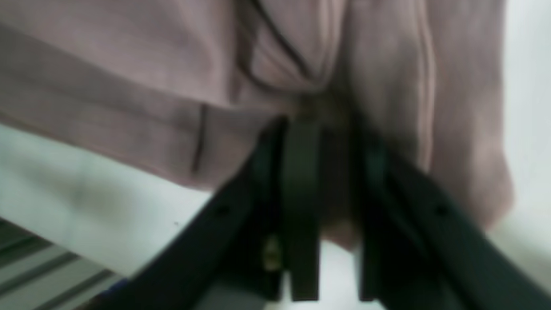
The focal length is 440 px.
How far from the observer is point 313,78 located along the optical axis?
0.417ft

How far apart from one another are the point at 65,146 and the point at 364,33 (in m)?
0.136

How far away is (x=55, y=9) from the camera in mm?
162

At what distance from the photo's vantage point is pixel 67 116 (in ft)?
0.565

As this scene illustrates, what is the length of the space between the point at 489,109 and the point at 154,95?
107mm

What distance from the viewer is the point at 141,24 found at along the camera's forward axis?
15.0cm

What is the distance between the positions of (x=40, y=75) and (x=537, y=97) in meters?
0.169

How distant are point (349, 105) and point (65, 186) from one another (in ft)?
0.443

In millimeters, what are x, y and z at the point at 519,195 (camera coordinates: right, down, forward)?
(73, 12, 122)

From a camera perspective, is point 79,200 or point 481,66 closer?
point 481,66

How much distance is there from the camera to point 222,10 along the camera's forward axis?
0.435 ft

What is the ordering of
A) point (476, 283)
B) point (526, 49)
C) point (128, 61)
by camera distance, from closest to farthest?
point (476, 283) → point (526, 49) → point (128, 61)

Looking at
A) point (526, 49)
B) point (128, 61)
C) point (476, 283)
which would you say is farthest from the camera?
point (128, 61)

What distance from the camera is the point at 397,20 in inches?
4.48

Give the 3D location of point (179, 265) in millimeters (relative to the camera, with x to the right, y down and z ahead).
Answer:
(-15, 18, 72)

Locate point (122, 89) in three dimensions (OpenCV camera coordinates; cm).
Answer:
(-5.2, -2.2, 16.1)

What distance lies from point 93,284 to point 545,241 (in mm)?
306

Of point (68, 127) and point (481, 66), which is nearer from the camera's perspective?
point (481, 66)

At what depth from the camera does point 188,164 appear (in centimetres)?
15.0

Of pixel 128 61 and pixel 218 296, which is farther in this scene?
pixel 128 61

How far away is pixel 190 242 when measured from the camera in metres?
0.078

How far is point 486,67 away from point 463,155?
25mm

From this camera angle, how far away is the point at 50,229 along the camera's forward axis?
212 mm
